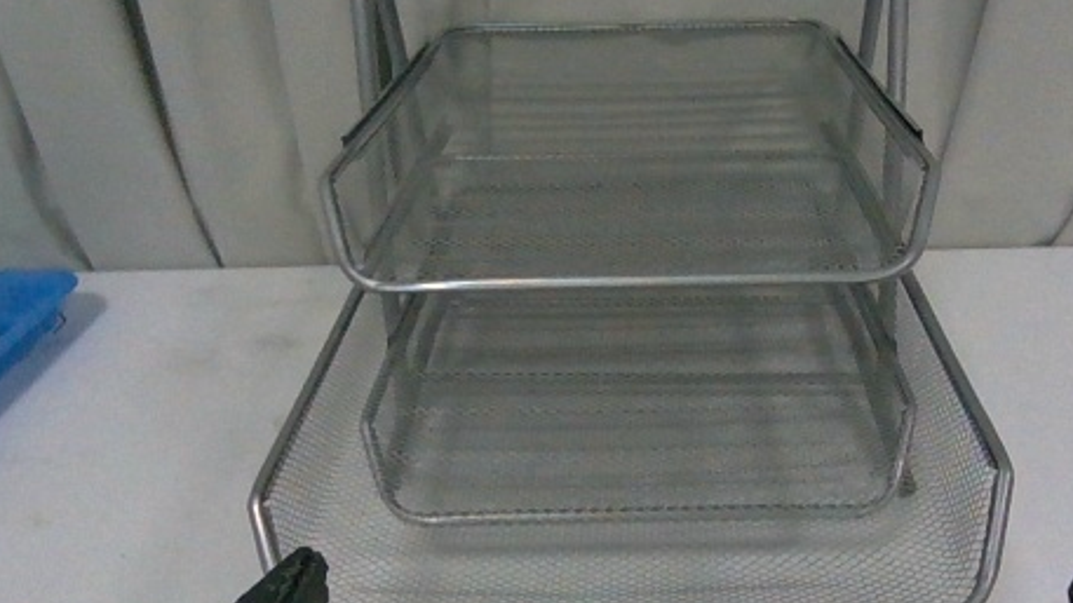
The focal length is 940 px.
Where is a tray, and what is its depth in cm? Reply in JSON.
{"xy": [696, 153], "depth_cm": 68.8}
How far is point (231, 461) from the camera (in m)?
0.543
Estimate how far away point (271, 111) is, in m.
0.671
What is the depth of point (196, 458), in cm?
54.6
